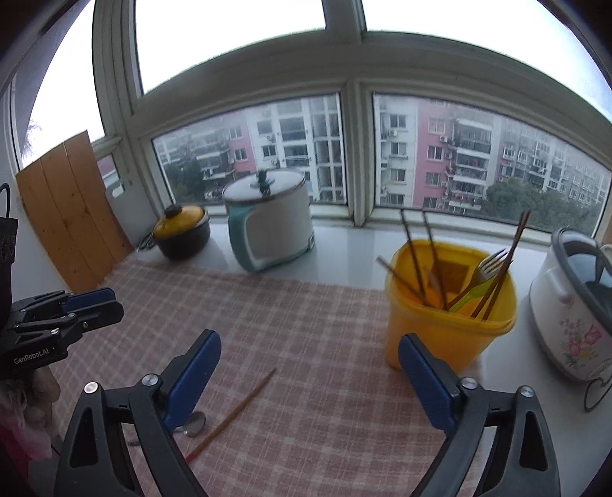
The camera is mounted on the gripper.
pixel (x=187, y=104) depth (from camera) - 0.434 m
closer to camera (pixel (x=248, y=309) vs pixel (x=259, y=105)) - pixel (x=248, y=309)
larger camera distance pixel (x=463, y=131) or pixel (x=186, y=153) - pixel (x=186, y=153)
